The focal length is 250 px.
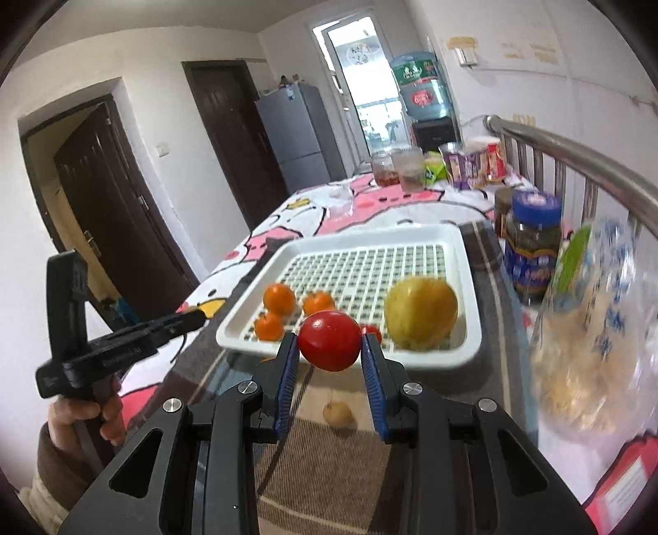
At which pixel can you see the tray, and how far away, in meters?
(458, 265), 0.284 meters

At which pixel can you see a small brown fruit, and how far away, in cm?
[337, 413], 19.2 cm

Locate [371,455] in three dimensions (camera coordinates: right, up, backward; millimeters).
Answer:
(37, -150, -169)

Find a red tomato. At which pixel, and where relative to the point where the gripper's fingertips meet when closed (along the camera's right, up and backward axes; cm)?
[330,345], offset (0.0, 0.5, 2.0)

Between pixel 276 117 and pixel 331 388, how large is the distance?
2508 mm

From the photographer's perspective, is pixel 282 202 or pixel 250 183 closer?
pixel 250 183

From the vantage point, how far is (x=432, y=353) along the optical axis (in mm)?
197

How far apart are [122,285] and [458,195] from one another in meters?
2.49

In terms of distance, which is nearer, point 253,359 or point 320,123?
point 253,359

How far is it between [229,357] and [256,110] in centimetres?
263.2

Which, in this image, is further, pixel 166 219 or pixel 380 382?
pixel 166 219

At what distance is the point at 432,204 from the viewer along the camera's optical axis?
516 mm

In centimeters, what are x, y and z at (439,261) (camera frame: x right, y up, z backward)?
(15.8, 1.9, -33.2)

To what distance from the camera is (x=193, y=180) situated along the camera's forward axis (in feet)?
5.16

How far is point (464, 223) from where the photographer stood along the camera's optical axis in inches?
15.47

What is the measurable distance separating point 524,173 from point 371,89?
2.52m

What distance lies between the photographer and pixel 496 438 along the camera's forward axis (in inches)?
1.88

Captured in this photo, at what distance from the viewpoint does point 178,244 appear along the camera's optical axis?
164.6 cm

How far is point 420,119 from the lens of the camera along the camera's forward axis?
1.06 m

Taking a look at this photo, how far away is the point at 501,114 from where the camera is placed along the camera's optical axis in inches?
29.79
